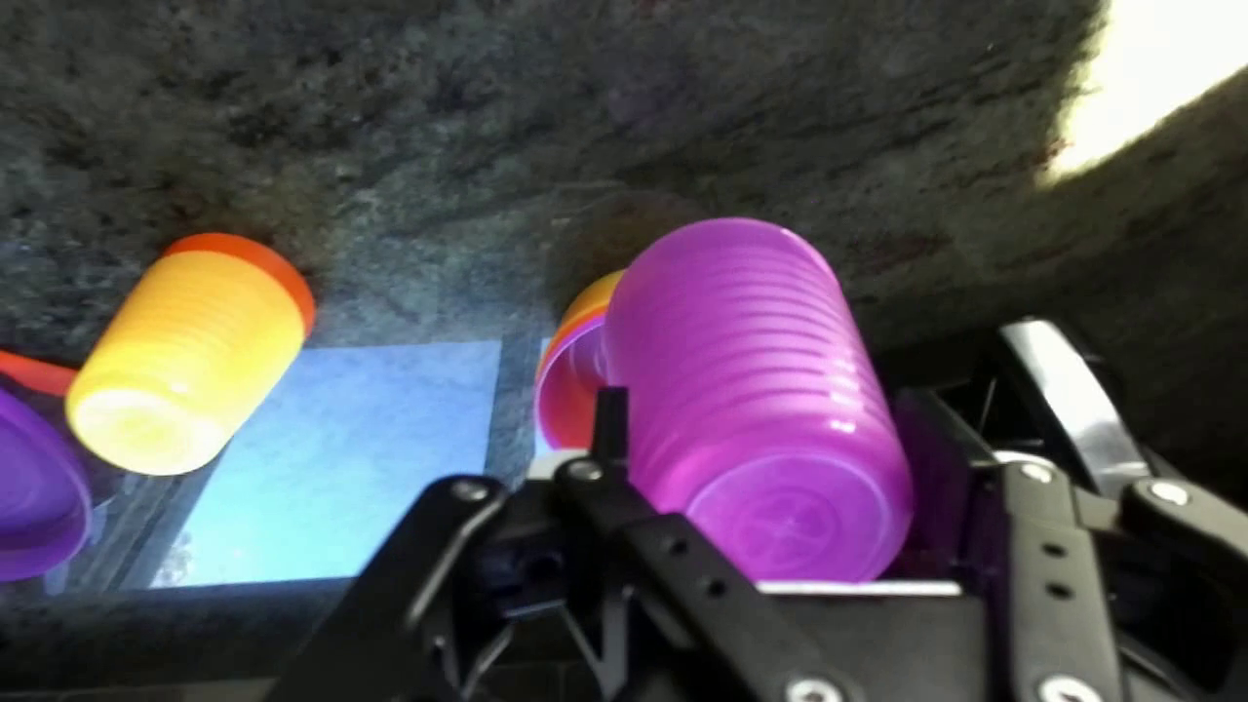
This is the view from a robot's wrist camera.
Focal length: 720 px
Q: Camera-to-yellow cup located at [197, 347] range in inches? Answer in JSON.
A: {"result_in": 12}
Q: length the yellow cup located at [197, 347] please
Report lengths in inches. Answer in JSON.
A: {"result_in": 5}
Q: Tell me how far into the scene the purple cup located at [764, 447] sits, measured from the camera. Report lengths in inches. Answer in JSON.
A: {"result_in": 5}
